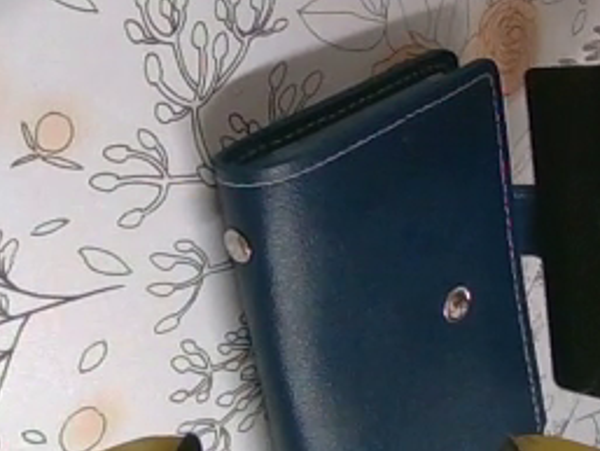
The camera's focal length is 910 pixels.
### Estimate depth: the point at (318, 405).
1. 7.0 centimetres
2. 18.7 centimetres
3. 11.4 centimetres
2.

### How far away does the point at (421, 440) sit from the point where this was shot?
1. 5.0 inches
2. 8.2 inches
2.

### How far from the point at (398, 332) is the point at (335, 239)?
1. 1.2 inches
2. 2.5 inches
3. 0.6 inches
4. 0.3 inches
1.

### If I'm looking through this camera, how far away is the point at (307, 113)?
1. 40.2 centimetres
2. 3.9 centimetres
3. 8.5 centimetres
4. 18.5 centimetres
4.

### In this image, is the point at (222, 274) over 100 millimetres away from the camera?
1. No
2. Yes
2.

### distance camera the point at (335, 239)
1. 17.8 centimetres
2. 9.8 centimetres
1.

